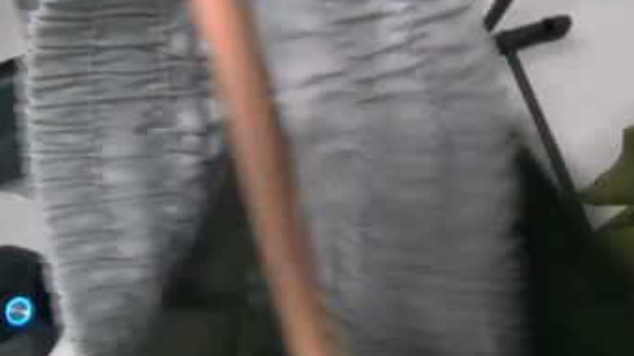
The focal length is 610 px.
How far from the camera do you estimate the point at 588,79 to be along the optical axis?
1.105 m

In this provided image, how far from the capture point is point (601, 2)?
113.5 cm

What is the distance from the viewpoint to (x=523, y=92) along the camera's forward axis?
3.634ft

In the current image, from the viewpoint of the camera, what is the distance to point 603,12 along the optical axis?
1.131 metres

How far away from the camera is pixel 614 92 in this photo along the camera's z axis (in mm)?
1100

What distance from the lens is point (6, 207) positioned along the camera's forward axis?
34.2 centimetres

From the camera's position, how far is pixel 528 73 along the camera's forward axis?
3.630ft

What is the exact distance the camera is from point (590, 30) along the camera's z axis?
44.22 inches

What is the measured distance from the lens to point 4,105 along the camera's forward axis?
35.5 cm
